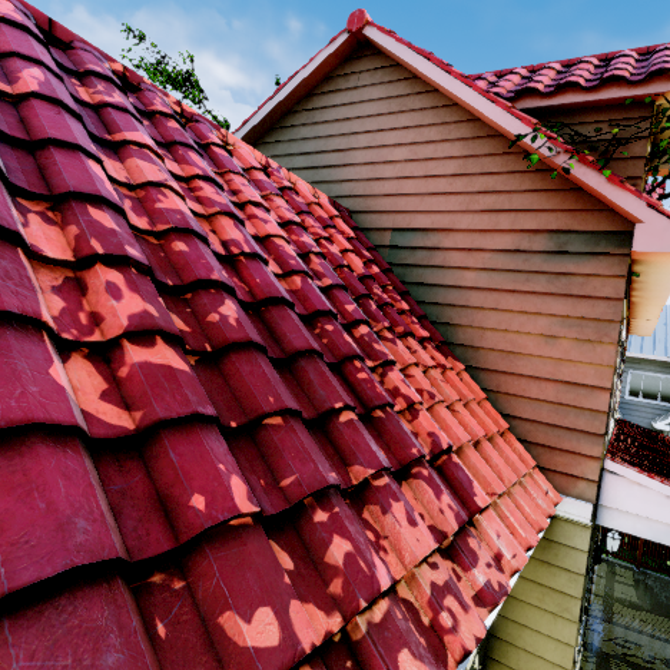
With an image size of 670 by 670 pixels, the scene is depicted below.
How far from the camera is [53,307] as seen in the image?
1797 mm

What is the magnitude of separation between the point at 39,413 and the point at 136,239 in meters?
1.36

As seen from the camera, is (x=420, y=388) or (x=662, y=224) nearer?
(x=420, y=388)

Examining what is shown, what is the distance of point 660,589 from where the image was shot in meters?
9.85

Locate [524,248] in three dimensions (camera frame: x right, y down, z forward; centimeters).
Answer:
(233, -106, 543)

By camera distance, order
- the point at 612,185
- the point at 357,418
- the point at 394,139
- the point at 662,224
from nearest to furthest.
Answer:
the point at 357,418 < the point at 662,224 < the point at 612,185 < the point at 394,139

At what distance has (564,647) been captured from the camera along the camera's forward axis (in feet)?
15.8

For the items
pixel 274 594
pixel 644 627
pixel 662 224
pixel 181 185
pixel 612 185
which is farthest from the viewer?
pixel 644 627

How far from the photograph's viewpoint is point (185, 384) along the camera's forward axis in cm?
189

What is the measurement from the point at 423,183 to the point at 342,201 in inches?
52.0

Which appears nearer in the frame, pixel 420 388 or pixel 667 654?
pixel 420 388

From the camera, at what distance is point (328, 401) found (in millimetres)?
2639

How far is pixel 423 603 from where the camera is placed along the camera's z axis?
7.10ft

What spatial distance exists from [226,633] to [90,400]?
0.88 metres

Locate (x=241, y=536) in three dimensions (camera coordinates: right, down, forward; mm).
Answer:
(-315, 685, 1606)

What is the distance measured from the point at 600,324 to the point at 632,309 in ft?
12.8

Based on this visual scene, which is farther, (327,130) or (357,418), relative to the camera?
(327,130)

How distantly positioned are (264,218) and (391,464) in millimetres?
2291

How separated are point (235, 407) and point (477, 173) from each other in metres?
5.03

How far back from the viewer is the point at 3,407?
1.33 meters

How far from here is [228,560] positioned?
5.01 ft

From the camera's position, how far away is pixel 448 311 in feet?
19.4

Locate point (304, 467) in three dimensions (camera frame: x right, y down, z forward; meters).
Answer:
(-0.13, 0.59, 2.08)
